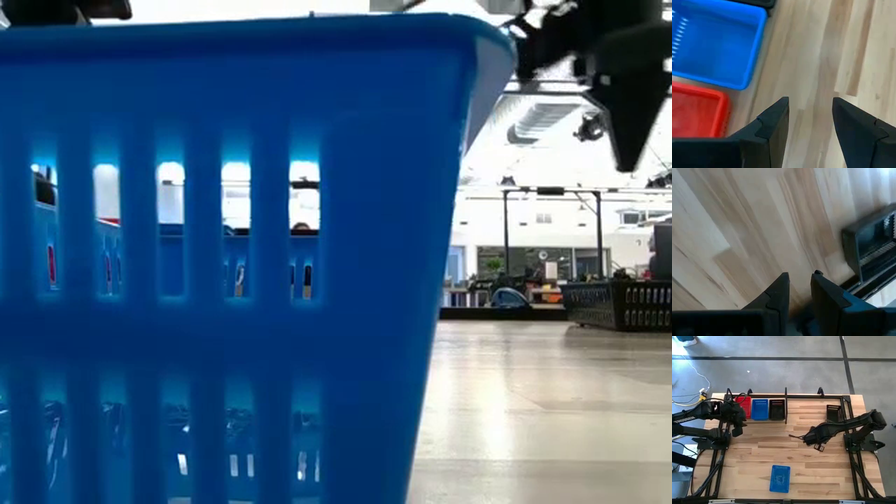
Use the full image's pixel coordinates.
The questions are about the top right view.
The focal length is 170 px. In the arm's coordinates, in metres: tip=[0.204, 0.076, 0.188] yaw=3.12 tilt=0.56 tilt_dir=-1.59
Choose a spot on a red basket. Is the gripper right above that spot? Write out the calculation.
Red basket: at (678, 111)
Going straight down, the gripper lands at: (805, 109)
Gap right in the image ≈ -0.215 m
Gap up in the image ≈ -0.003 m
Image right, in the arm's axes = (cos(yaw), sin(yaw)) = (cos(3.12), sin(3.12)) = (-1.000, 0.022)
Image up, in the arm's axes = (-sin(yaw), cos(yaw)) = (-0.022, -1.000)
Move = gap right × image right + gap up × image up = -0.215 × (-1.000, 0.022) + (-0.003) × (-0.022, -1.000) = (0.215, -0.002) m
New position = tip + move = (0.204, 0.076) + (0.215, -0.002) = (0.419, 0.074) m
Distance to move = √(0.215² + (-0.002)²) = 0.215 m
Lined up (within 0.02 m)? 0.215 ≥ 0.02, so no
